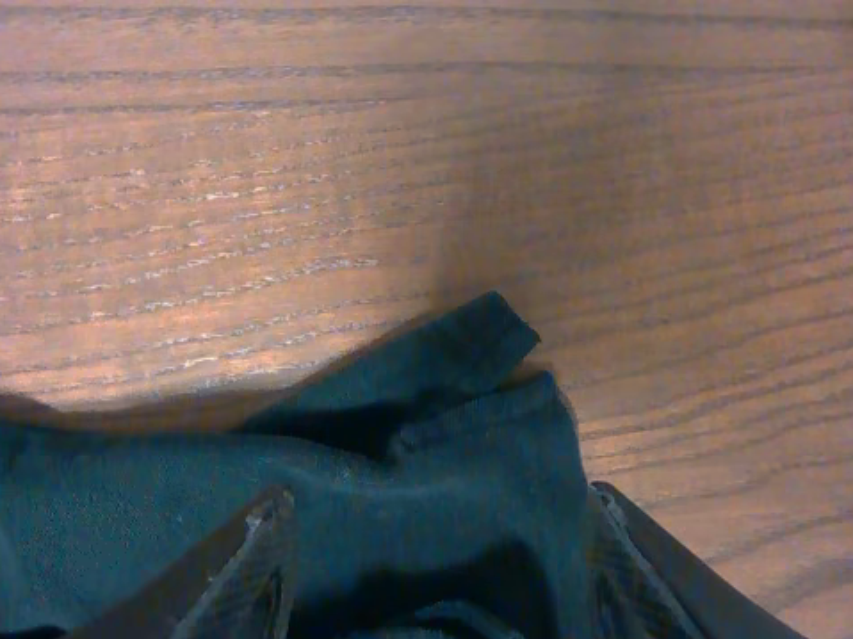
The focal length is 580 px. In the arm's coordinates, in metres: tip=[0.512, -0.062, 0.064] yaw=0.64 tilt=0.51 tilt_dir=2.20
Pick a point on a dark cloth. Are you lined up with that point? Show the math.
Dark cloth: pixel (462, 541)
Going straight down, the gripper lands at: (436, 461)
Offset right in the image ≈ 0.008 m
Offset up in the image ≈ -0.023 m
Image right, in the arm's axes = (cos(yaw), sin(yaw)) = (cos(0.64), sin(0.64)) = (0.802, 0.597)
Image up, in the arm's axes = (-sin(yaw), cos(yaw)) = (-0.597, 0.802)
Move = offset right × image right + offset up × image up = 0.008 × (0.802, 0.597) + (-0.023) × (-0.597, 0.802) = (0.020, -0.014) m
Target = tip + move = (0.512, -0.062) + (0.020, -0.014) = (0.532, -0.076) m
Distance to move = √(0.020² + (-0.014)²) = 0.024 m
Lined up (within 0.02 m)? 0.024 ≥ 0.02, so no
